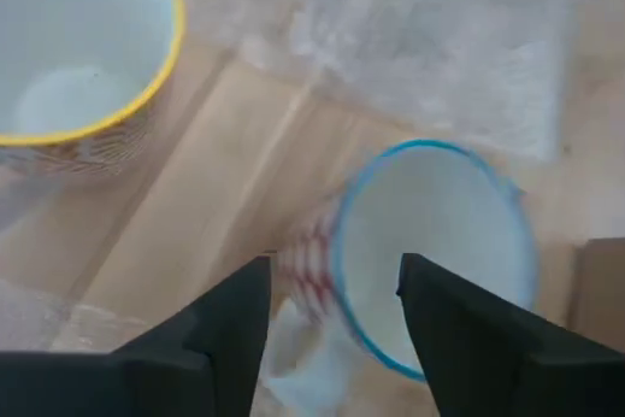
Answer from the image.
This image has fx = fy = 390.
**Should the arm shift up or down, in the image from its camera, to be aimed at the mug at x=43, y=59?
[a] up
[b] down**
[a] up

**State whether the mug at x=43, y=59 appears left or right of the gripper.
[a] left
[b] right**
[a] left

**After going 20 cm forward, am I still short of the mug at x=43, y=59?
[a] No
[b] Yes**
[a] No

